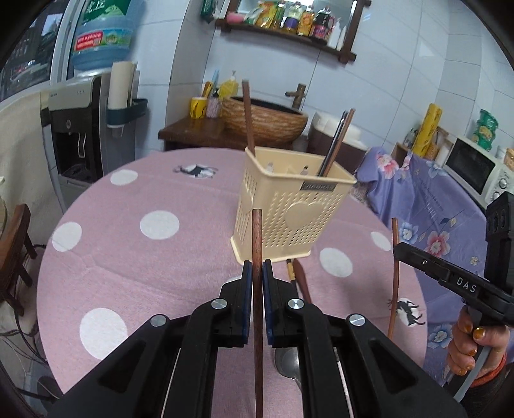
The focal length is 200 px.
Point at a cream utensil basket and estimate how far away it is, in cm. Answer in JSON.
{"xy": [297, 204], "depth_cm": 22.8}
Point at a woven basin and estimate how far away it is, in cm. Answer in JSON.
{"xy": [277, 123], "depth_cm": 66.9}
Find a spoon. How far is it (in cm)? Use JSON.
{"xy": [286, 357], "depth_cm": 17.5}
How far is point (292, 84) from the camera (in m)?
0.91
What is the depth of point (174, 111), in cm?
73.8
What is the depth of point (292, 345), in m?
0.06
